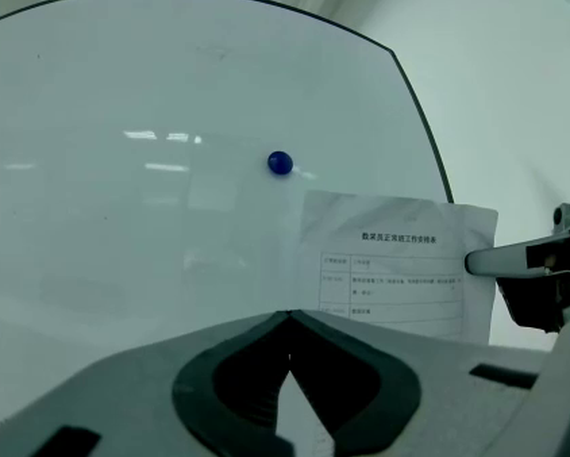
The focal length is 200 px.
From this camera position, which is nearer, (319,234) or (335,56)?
(319,234)

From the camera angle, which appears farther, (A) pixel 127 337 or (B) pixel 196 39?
(B) pixel 196 39

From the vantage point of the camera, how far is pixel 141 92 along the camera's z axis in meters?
0.188

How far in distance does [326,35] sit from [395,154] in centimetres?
32.2

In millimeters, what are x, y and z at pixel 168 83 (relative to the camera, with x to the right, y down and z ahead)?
(-150, -184, 202)

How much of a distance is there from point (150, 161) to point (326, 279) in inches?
8.59

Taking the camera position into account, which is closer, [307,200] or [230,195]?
[230,195]

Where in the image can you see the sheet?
[301, 442]

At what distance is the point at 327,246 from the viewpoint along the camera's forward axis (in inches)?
8.49

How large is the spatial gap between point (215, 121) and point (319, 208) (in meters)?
0.160

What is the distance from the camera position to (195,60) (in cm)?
22.1

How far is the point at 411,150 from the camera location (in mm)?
328

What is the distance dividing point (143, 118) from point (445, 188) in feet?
1.675

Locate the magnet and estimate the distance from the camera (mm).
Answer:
(278, 161), 217 mm

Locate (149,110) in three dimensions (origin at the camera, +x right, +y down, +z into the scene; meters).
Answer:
(-0.159, -0.136, 0.188)

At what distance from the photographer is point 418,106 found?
0.389 metres

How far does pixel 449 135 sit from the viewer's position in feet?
2.225

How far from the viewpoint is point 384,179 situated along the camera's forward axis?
28.3 centimetres

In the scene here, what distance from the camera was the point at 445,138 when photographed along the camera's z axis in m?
0.697
